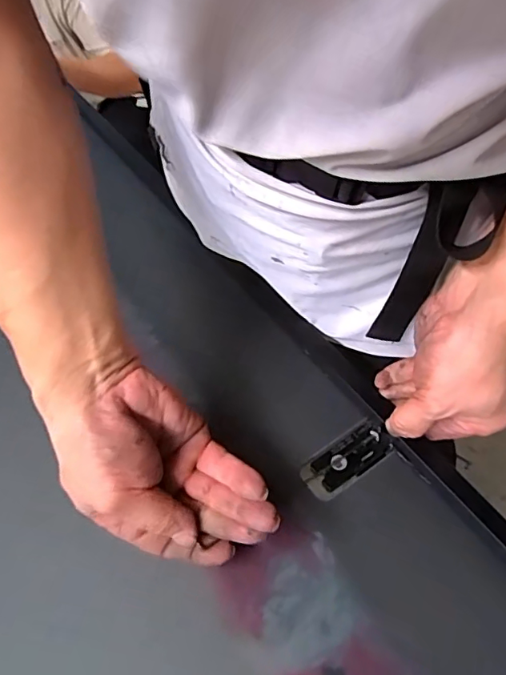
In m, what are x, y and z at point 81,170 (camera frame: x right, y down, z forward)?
(-0.101, -0.099, 0.313)

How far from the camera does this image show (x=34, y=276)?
295mm

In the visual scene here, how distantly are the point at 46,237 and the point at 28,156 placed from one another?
0.142 ft

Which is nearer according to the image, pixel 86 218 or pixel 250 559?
pixel 86 218

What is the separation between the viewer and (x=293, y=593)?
333 millimetres

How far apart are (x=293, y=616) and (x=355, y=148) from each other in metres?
0.289

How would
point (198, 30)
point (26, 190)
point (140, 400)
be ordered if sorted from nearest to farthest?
point (198, 30) → point (26, 190) → point (140, 400)

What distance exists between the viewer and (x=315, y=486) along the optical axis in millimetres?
376

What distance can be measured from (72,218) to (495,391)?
0.919 feet

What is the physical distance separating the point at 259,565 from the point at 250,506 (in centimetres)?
6.4

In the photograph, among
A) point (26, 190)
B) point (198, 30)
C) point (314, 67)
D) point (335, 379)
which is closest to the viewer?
point (198, 30)

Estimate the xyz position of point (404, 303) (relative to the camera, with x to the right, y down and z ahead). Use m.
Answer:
(0.118, -0.027, 0.383)

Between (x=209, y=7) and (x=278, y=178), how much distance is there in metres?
0.126

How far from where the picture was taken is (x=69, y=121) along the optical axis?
1.008ft

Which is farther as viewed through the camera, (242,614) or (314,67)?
(242,614)

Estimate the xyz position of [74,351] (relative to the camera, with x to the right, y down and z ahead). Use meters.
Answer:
(-0.105, 0.009, 0.310)

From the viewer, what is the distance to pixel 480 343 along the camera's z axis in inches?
11.94

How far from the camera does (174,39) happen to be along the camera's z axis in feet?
0.726

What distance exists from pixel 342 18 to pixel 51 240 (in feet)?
0.621

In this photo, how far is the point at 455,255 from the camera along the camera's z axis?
31.9 cm

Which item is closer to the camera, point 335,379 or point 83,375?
point 83,375

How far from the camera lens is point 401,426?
1.171 feet

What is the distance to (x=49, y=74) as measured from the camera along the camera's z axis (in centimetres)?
30.0
